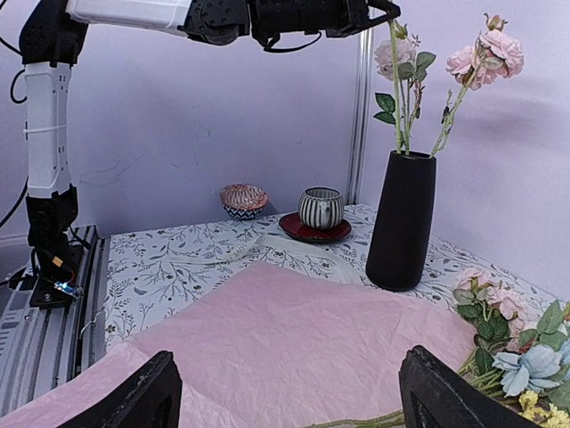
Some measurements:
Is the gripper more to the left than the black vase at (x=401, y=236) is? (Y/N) Y.
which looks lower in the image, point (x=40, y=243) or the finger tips In the image, the finger tips appear lower than point (x=40, y=243).
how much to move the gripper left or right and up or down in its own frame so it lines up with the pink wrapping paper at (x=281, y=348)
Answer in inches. The gripper should go 0.2 in left and 7.8 in down.
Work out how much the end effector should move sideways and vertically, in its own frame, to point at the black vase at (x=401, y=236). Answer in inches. To line the gripper up with the black vase at (x=401, y=236) in its own frame, it should move 6.6 in right and 4.9 in down.
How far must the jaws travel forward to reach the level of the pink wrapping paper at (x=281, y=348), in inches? Still 6.7 in.
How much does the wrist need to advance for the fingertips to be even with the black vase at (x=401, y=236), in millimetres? Something like 305 mm.
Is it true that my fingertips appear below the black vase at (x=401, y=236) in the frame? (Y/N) Y.
